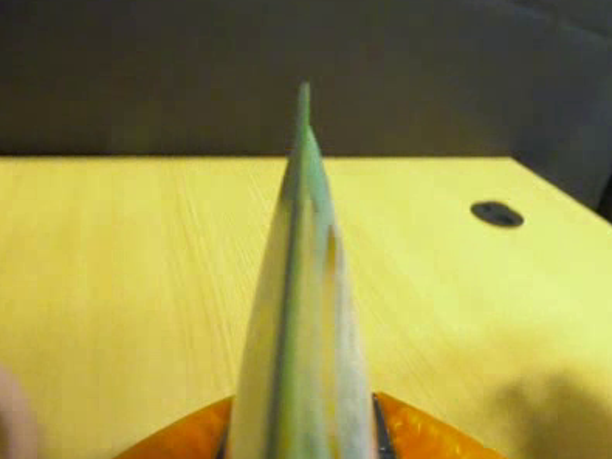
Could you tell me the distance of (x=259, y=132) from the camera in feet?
1.427

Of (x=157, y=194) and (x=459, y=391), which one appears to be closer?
(x=459, y=391)

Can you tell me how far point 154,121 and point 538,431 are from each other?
1.278ft

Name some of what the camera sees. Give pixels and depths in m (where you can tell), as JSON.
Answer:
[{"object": "table", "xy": [93, 256], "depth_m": 0.318}, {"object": "green tube", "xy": [298, 411]}]

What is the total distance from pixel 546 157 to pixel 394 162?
0.734 feet

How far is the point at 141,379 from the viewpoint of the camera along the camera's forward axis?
0.798 feet

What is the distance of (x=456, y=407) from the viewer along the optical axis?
0.268 m

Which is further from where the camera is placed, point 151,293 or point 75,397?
point 151,293

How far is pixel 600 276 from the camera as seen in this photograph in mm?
421

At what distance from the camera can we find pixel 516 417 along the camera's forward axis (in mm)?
265

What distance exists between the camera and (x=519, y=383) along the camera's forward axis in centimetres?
29.1

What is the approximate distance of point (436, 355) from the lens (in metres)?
0.303

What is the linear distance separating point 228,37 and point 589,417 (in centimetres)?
41.1

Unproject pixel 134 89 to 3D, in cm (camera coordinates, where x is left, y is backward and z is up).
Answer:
(14.0, -36.7, 12.5)

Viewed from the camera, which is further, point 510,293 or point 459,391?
point 510,293

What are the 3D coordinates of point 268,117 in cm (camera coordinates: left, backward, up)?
(3.3, -42.5, 11.2)

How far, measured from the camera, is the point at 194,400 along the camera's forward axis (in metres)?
0.238

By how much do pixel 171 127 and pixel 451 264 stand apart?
270 millimetres
